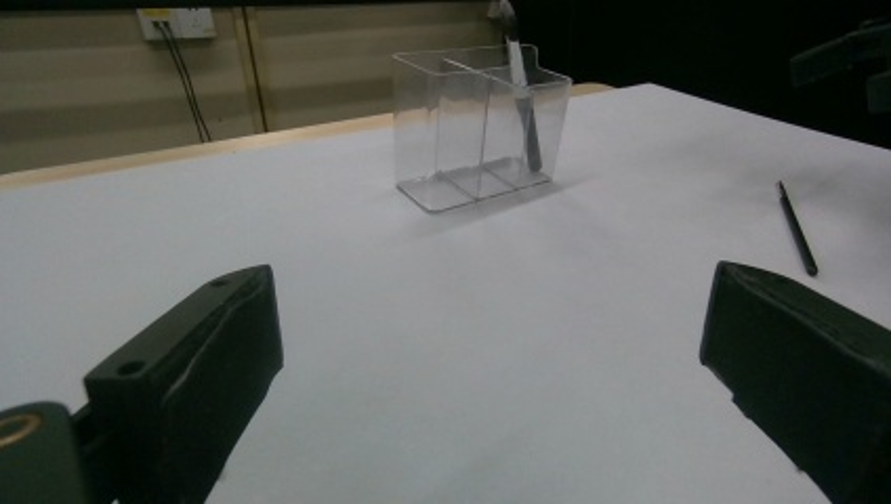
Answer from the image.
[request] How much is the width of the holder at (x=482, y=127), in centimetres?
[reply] 13.1 cm
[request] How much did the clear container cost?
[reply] Can't tell from the photo.
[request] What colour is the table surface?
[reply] The table surface is white.
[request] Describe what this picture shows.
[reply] A white tabletop seen between two dark gripper jaws, with a clear divided container holding a utensil-like item and a thin dark pen-like object lying to the right.
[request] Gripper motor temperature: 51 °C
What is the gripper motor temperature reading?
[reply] 51 °C
